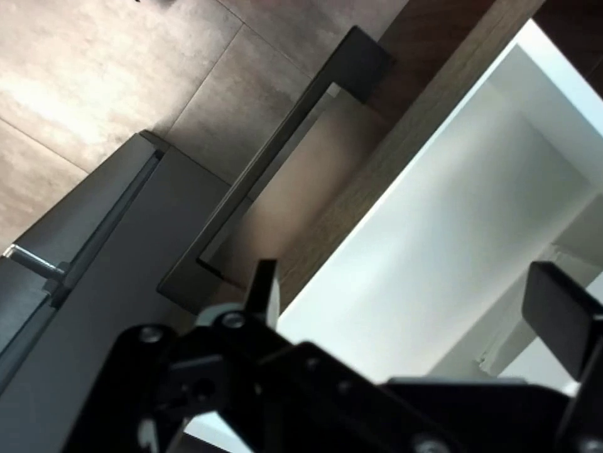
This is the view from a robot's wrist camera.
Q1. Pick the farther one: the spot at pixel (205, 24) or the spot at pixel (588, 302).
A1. The spot at pixel (205, 24).

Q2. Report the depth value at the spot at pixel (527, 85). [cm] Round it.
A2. 29 cm.

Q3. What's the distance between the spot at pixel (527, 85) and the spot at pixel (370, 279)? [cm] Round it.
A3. 18 cm.

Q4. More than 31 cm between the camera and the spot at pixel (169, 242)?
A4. Yes.

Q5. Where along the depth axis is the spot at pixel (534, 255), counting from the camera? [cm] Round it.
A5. 39 cm.

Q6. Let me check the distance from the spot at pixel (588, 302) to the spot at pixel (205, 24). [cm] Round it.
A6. 96 cm.

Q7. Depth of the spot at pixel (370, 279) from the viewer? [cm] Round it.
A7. 38 cm.

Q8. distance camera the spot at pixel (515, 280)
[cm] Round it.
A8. 40 cm.

